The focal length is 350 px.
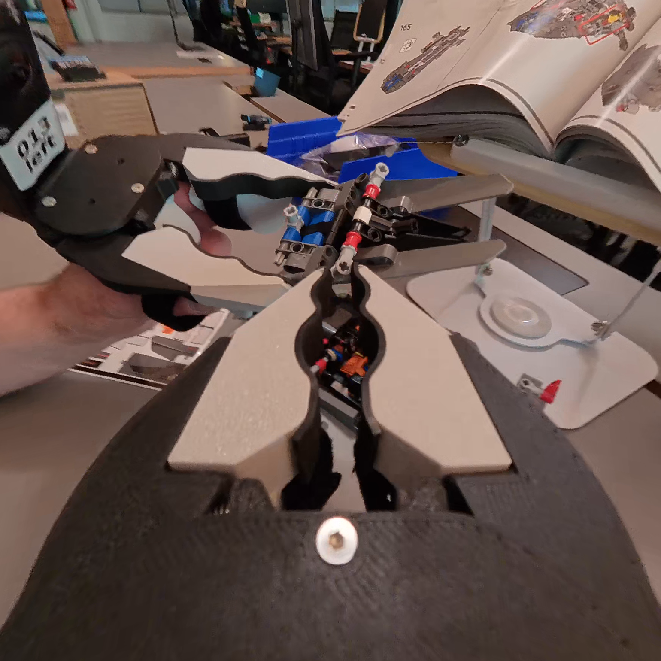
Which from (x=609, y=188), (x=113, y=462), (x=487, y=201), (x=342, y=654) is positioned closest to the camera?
(x=342, y=654)

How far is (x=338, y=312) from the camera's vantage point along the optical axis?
35.4 centimetres

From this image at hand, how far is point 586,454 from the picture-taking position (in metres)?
0.27

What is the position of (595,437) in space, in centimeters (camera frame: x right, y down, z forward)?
(21.9, 8.6, 28.5)

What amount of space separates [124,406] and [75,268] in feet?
0.43

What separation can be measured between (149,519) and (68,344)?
0.25 meters

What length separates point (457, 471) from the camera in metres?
0.06

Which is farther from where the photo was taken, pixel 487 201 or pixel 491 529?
pixel 487 201

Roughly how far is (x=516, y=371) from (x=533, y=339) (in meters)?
0.05

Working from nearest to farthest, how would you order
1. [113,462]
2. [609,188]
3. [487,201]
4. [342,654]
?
[342,654] < [113,462] < [609,188] < [487,201]

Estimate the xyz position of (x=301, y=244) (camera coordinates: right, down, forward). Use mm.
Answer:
(-14, -45, 175)

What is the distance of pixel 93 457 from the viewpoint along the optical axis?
270 mm

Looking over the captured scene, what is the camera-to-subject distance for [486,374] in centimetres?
8.3

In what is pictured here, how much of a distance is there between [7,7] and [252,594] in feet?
0.65

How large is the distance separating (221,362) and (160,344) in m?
0.29

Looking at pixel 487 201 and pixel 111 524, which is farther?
pixel 487 201

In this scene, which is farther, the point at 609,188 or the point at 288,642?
the point at 609,188

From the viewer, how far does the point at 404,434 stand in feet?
0.23

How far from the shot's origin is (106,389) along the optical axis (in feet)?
1.02

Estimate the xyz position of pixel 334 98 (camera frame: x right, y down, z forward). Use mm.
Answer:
(34, -1606, 2245)

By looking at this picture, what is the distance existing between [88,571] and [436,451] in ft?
0.19

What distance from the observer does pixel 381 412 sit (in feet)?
0.25

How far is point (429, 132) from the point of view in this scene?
293mm
